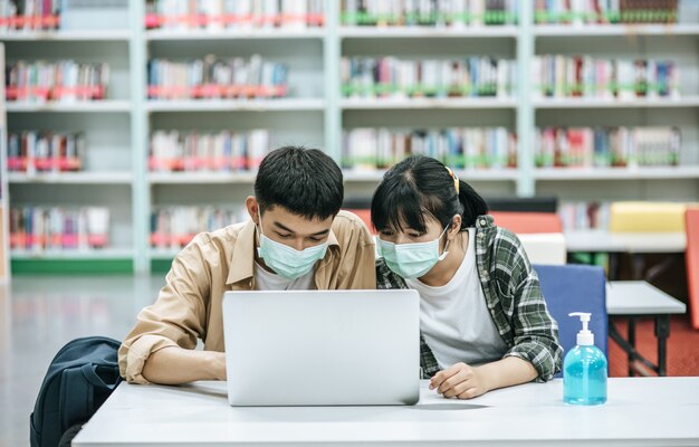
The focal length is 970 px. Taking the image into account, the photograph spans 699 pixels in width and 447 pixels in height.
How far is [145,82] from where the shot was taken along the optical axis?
718cm

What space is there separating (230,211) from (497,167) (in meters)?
2.02

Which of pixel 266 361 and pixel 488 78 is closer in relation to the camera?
pixel 266 361

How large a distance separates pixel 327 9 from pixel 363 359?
5.80 m

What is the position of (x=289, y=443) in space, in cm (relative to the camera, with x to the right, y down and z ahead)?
(-8, 31, 138)

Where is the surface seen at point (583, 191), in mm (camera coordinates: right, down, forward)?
(1796, -244, 7453)

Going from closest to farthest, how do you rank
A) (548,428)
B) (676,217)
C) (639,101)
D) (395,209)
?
(548,428), (395,209), (676,217), (639,101)

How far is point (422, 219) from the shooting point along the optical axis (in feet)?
6.31

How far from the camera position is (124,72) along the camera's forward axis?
752 cm

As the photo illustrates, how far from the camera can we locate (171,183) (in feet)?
24.9

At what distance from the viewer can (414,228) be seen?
6.30 ft

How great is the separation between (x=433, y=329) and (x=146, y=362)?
1.97ft

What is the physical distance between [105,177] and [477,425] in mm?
6084

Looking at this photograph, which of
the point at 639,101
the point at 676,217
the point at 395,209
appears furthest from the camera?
the point at 639,101

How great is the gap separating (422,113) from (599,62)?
1346mm

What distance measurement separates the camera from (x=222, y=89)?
23.5ft

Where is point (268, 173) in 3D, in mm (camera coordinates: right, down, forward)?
(-158, -97, 1892)

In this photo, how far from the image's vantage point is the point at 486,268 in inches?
78.4

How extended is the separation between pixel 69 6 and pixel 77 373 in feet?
20.4

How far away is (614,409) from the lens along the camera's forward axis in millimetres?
1559

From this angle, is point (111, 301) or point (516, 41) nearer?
point (111, 301)

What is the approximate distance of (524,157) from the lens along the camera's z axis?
6.99m

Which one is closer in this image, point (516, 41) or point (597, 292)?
point (597, 292)
